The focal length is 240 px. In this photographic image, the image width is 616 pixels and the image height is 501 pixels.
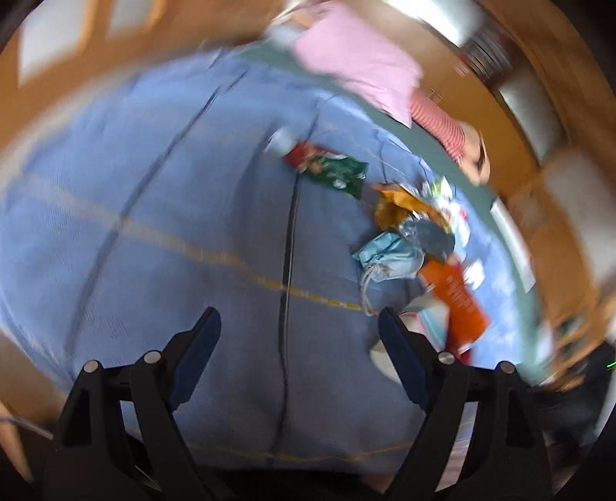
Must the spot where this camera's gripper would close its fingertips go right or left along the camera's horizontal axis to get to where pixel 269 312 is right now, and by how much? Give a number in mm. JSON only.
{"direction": "left", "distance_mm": 23}

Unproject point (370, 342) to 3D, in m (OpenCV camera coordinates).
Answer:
(0.073, 0.094, 0.217)

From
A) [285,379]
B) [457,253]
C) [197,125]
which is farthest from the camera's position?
[457,253]

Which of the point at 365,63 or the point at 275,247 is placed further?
the point at 365,63

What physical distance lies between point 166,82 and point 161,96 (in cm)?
5.7

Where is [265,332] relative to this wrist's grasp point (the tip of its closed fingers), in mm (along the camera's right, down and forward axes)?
(-26, 32, 46)

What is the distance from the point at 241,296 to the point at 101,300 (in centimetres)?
11.4

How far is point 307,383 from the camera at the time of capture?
17.1 cm

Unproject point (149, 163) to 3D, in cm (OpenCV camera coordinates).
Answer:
(-15.2, -8.7, 19.6)

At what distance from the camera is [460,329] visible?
25.4 cm

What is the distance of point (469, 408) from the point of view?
232 millimetres

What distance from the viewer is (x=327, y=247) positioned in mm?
250

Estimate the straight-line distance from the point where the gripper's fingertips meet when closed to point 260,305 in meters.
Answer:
0.065

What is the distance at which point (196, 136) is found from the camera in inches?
9.49

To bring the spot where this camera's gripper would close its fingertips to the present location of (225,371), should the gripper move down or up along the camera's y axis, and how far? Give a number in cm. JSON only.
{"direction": "down", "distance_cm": 5.4}

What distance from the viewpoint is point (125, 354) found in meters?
0.119

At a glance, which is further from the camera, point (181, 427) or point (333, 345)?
point (333, 345)

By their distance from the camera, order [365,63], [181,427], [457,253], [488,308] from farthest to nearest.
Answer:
[365,63]
[488,308]
[457,253]
[181,427]

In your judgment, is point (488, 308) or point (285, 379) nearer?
point (285, 379)

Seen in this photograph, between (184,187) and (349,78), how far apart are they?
0.690 meters

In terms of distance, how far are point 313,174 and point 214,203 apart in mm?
133

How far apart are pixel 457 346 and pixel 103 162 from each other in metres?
0.482

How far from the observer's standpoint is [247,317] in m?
0.177

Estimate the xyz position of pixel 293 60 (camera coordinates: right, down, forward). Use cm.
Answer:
(-1.7, -60.6, 58.8)

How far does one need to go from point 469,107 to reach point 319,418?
164.5cm

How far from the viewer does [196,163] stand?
223 mm

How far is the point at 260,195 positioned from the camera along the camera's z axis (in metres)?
0.242
